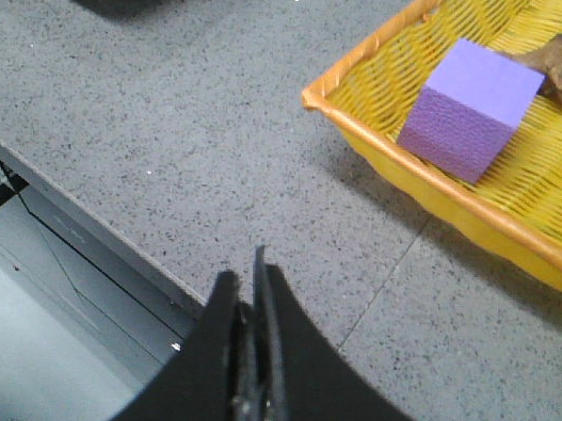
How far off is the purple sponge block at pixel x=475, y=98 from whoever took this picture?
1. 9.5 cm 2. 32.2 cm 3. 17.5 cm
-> 2. 32.2 cm
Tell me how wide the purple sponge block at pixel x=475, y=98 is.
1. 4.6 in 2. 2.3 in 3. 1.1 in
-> 2. 2.3 in
